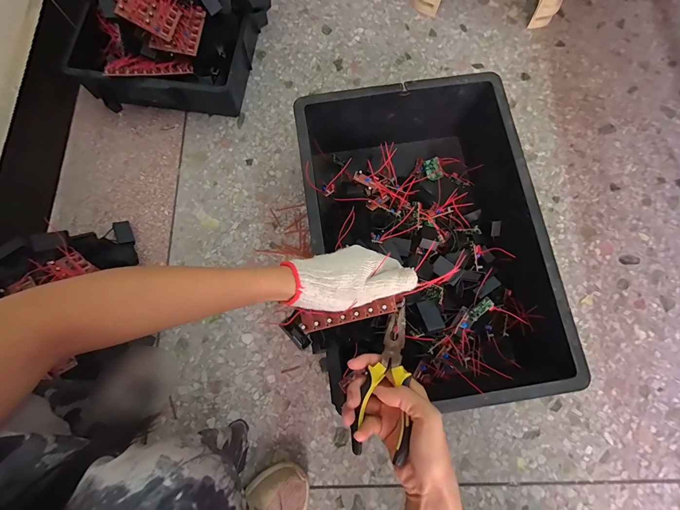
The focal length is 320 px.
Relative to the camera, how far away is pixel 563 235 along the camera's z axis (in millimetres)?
671

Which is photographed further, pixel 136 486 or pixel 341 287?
pixel 341 287

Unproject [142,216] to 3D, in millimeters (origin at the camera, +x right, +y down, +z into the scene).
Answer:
(-414, -80, 670)

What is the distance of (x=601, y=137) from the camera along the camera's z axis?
0.730m

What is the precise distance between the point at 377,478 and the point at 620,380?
1.615 feet

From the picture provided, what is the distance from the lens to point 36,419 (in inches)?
10.52

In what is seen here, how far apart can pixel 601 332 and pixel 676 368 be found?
0.462 ft

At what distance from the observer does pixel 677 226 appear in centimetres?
68.2

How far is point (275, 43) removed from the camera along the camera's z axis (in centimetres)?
78.4

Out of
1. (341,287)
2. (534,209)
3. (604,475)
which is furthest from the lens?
(604,475)

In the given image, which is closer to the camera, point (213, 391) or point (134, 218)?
point (213, 391)

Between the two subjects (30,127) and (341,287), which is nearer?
(341,287)

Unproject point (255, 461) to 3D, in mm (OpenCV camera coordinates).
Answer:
(-151, 365, 567)

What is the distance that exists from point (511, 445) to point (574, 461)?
11.1cm

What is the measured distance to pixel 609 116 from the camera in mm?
742

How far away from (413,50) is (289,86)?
1.046ft

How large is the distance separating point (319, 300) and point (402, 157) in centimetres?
46.4

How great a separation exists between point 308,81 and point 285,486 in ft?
2.696

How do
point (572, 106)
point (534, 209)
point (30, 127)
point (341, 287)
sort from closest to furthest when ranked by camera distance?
1. point (341, 287)
2. point (534, 209)
3. point (30, 127)
4. point (572, 106)

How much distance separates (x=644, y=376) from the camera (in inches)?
23.96

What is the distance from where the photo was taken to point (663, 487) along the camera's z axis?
56.3 centimetres

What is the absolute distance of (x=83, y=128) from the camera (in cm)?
71.9

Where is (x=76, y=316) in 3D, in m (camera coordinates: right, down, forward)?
(-0.192, 0.044, 0.233)
